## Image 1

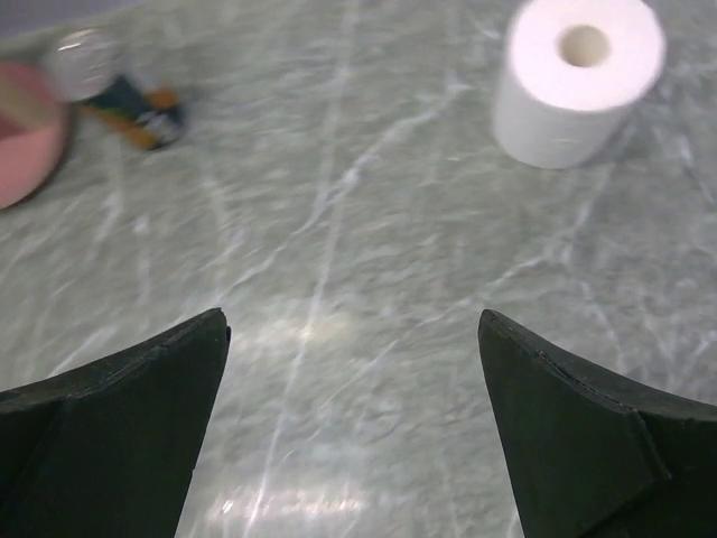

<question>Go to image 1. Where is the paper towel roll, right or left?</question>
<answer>right</answer>
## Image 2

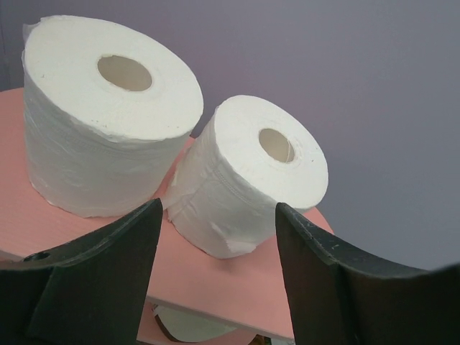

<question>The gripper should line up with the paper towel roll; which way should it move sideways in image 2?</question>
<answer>left</answer>
